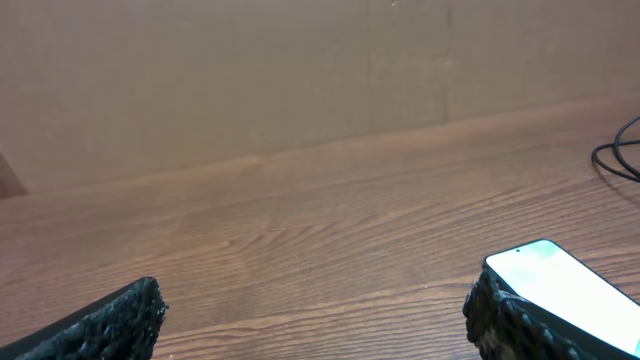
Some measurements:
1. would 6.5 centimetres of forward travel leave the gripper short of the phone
yes
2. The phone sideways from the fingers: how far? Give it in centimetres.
19.5 centimetres right
